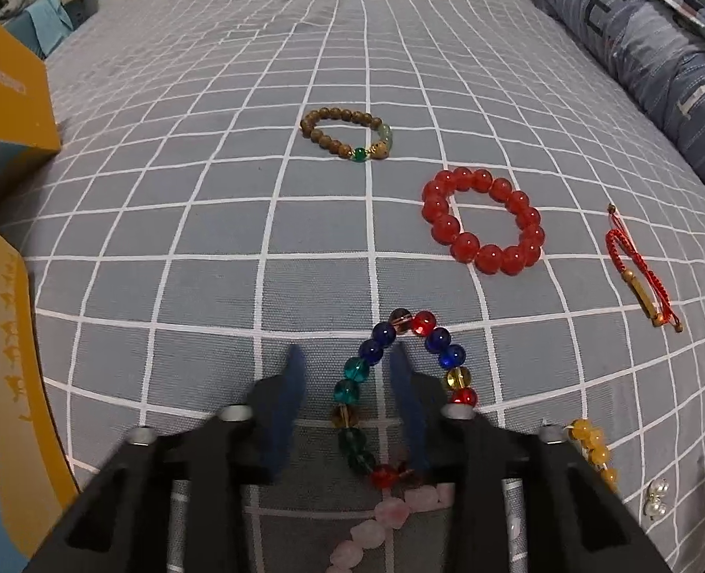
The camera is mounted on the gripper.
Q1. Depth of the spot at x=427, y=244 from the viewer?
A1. 15.1 centimeters

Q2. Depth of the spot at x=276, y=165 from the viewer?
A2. 17.4 centimeters

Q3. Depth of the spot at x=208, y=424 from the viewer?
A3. 7.1 centimeters

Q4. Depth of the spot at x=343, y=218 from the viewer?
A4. 15.6 centimeters

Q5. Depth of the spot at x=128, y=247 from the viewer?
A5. 14.0 centimeters

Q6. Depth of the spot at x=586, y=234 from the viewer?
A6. 16.3 centimeters

